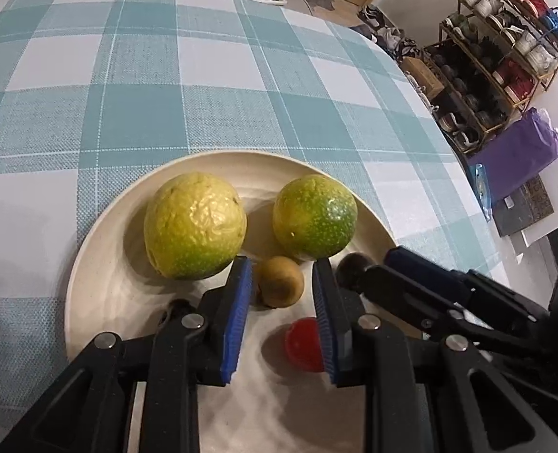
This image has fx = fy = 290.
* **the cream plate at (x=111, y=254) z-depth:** 0.138m
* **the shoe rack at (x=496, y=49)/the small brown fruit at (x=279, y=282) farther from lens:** the shoe rack
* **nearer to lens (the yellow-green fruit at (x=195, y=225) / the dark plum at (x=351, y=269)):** the yellow-green fruit
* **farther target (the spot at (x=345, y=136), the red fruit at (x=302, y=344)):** the spot at (x=345, y=136)
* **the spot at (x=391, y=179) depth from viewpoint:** 0.293m
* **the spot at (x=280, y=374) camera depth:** 0.164m
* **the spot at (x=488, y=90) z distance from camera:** 1.305m
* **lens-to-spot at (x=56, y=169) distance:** 0.153m
